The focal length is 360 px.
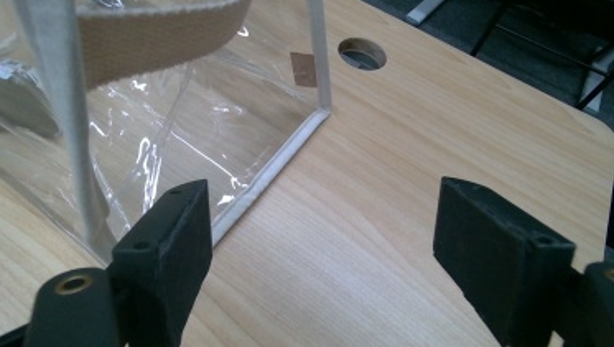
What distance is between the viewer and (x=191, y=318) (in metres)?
0.199

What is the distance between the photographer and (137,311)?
65 mm

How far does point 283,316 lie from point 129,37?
17.1 centimetres

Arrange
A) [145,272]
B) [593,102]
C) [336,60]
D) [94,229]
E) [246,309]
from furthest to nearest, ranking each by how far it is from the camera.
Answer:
[593,102]
[336,60]
[246,309]
[94,229]
[145,272]

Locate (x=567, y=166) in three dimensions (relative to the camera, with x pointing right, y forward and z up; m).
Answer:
(0.225, 0.317, 0.006)

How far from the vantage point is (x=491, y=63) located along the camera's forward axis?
1444 millimetres

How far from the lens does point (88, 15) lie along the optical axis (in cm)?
7.7

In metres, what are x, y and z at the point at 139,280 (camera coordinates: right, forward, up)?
(-0.030, 0.063, -0.019)

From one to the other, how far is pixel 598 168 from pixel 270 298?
0.308 metres

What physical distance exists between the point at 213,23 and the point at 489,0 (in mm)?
1983

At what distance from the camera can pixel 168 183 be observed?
0.240m

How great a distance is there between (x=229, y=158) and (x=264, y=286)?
3.77 inches

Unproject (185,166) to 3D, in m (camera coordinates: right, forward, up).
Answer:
(-0.086, 0.249, 0.005)

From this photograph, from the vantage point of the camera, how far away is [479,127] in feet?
1.065

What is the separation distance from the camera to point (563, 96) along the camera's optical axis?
1.406 metres

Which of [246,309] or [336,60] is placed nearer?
[246,309]

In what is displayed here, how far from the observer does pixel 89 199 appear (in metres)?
0.110

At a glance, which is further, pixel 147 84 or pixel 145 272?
pixel 147 84

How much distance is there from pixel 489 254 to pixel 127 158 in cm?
23.6

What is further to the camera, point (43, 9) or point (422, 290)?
point (422, 290)

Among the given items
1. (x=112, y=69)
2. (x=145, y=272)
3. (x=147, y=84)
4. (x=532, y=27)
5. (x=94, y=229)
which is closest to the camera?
(x=145, y=272)

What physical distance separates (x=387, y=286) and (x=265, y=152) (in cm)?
12.7

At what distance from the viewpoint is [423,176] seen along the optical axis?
11.14 inches
